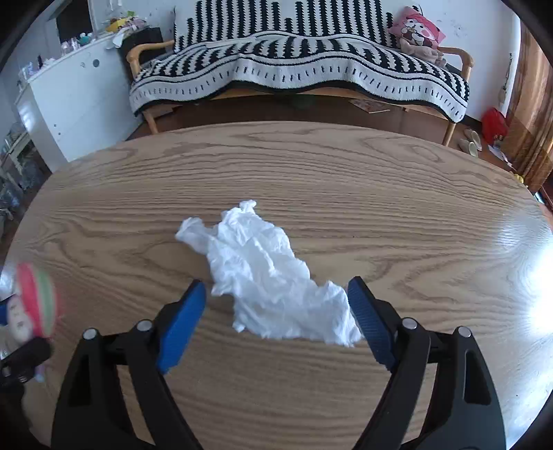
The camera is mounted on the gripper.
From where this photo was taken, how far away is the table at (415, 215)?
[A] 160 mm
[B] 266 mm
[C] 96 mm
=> [A] 160 mm
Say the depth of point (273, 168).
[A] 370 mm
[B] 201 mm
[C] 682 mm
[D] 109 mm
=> [B] 201 mm
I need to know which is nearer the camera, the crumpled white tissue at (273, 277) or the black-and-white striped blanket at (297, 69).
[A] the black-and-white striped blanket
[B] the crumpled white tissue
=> [B] the crumpled white tissue
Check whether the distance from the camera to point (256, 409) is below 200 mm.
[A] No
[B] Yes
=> [B] Yes
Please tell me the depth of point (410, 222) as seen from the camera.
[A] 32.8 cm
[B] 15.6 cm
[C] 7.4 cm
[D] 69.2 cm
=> [B] 15.6 cm
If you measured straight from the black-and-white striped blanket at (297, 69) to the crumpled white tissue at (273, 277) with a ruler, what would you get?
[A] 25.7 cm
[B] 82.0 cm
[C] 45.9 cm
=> [B] 82.0 cm
